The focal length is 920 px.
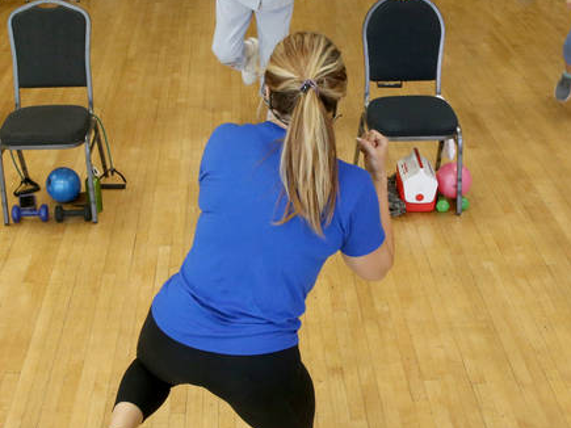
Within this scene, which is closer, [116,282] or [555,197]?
[116,282]

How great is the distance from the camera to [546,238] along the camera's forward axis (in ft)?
14.6

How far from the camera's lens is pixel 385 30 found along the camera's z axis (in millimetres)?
4706

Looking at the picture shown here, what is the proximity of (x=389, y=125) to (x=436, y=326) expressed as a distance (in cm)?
100

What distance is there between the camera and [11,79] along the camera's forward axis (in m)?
6.22

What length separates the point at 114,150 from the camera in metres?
5.24

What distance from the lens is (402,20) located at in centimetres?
471

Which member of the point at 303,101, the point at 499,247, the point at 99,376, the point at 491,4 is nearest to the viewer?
the point at 303,101

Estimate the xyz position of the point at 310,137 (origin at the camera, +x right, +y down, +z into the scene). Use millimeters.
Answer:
(52, -163, 1925)

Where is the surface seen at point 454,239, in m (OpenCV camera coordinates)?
(0.81, 0.12, 4.46)

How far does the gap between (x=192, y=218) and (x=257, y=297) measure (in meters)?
2.56

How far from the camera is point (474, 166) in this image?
512cm

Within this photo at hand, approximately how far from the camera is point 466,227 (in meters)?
4.55

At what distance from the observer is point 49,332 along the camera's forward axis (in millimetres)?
3746

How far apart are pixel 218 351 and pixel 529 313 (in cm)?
214

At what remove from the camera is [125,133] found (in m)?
5.46

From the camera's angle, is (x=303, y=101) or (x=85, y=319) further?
(x=85, y=319)

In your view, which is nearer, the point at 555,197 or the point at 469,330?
the point at 469,330

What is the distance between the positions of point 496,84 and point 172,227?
276 cm

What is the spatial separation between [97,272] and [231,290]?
7.25 feet

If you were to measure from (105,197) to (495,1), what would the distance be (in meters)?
4.55

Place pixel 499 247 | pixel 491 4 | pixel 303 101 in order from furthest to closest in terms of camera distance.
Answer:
pixel 491 4, pixel 499 247, pixel 303 101

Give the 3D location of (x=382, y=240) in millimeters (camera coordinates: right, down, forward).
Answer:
(224, 61, 2133)
